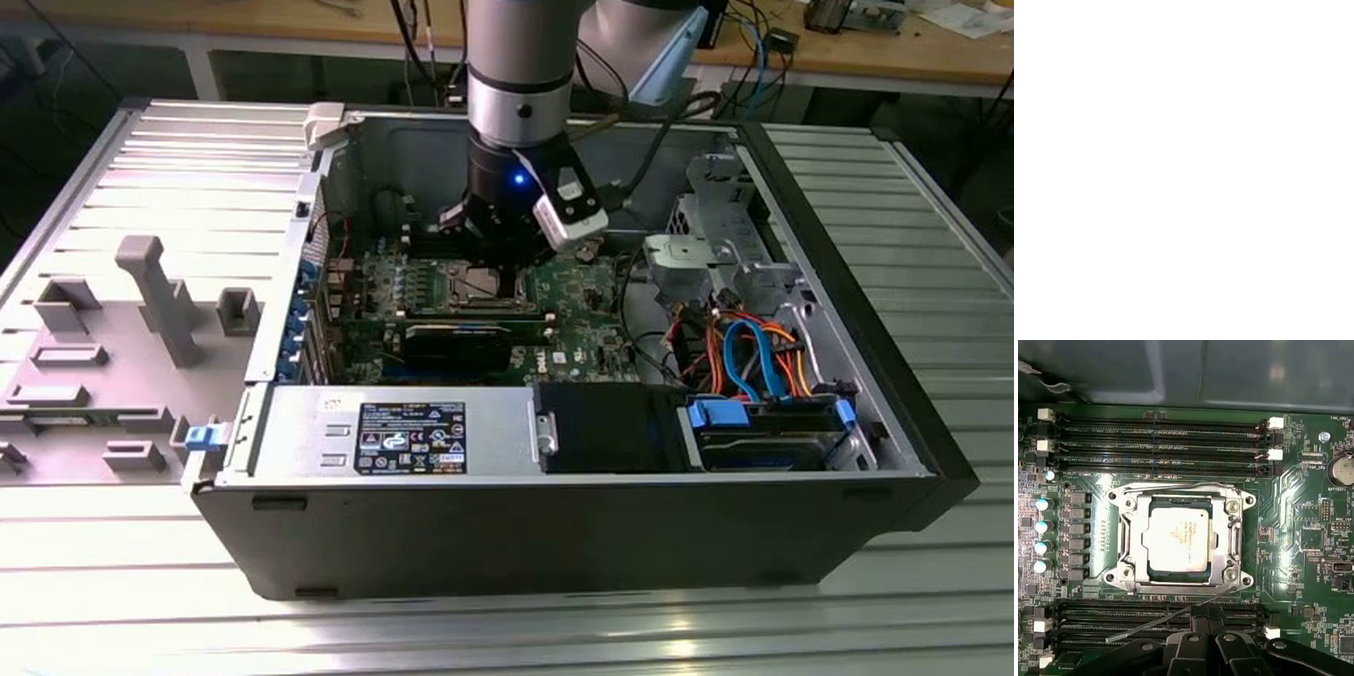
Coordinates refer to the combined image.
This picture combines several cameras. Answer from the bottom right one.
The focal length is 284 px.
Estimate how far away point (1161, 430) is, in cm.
19.4
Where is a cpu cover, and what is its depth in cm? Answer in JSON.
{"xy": [1222, 540], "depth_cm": 18.9}
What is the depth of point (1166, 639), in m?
0.190
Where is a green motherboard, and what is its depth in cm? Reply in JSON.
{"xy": [1304, 548], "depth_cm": 19.8}
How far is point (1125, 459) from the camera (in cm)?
19.4
